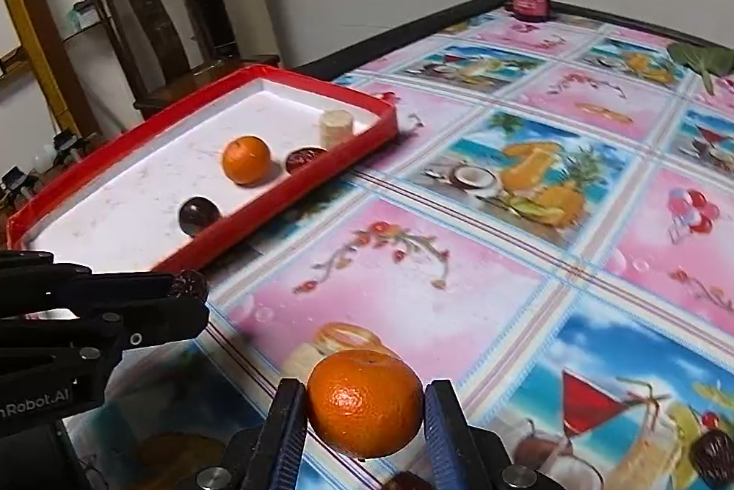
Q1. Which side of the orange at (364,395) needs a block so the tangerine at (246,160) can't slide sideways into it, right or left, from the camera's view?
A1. left

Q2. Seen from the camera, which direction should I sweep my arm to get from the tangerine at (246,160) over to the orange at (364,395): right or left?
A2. right

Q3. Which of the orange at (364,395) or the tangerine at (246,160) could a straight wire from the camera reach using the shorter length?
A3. the orange

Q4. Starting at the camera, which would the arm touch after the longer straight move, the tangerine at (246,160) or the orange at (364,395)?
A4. the tangerine

